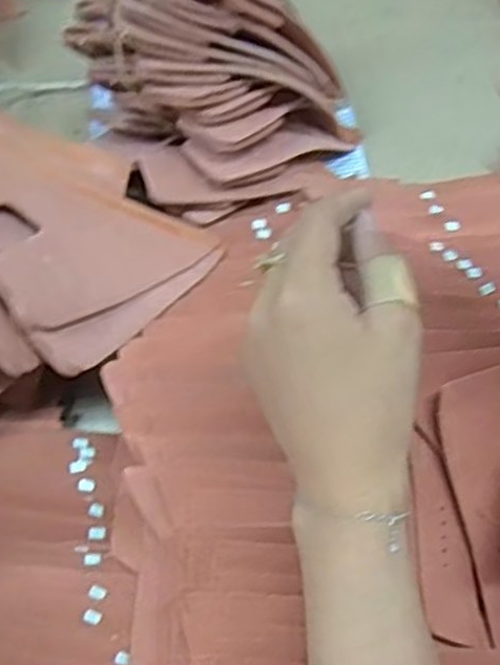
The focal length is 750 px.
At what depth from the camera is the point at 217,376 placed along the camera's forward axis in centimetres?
38.6

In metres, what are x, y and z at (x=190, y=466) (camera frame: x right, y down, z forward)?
(-0.028, 0.065, 0.359)

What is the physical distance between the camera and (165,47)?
449 millimetres

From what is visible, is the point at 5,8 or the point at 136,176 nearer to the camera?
the point at 136,176

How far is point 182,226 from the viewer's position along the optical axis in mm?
464

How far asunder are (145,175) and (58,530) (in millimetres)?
216

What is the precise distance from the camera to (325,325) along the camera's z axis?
0.288 meters

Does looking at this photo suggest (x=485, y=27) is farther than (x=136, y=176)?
Yes

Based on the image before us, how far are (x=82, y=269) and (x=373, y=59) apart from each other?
0.896 ft

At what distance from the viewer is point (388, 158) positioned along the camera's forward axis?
0.509 meters

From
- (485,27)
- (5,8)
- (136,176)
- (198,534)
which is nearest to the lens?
(198,534)

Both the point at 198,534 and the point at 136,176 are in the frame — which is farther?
the point at 136,176

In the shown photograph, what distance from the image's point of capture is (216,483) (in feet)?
1.162

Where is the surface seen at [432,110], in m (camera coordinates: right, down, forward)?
(0.124, -0.147, 0.520)

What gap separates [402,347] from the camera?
0.967ft

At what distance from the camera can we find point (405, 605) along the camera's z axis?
27.7 cm

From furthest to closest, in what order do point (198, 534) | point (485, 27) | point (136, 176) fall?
point (485, 27) → point (136, 176) → point (198, 534)

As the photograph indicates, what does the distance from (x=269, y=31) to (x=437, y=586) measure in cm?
32.3

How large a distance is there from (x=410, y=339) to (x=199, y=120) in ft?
0.740

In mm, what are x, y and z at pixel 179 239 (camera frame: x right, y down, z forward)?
(-39, -52, 457)

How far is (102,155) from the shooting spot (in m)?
0.475

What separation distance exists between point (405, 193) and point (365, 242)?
0.185 metres

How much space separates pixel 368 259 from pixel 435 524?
141 millimetres
